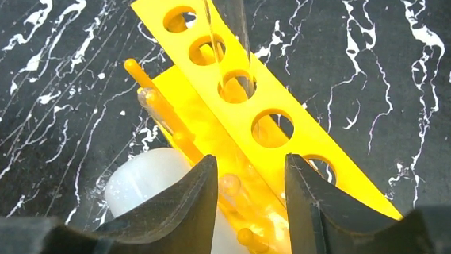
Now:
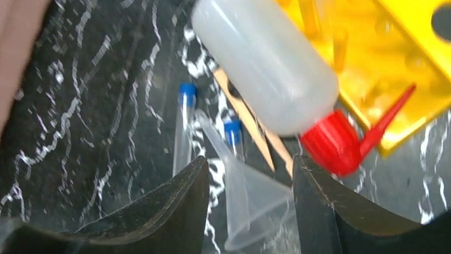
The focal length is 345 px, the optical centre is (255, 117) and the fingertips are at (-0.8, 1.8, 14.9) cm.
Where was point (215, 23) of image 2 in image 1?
[126, 197]
